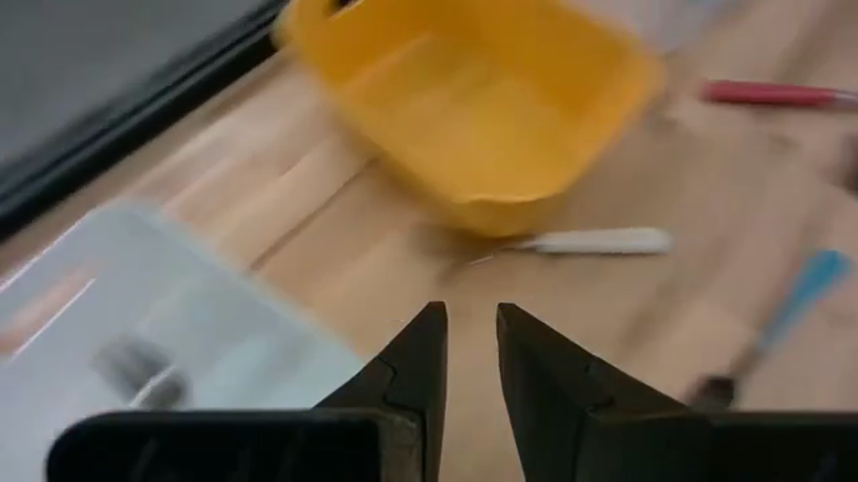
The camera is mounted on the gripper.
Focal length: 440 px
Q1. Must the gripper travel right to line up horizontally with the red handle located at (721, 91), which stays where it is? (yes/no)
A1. yes

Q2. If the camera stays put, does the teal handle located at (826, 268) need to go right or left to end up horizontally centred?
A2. left

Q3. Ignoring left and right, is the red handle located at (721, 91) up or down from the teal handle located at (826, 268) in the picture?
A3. up

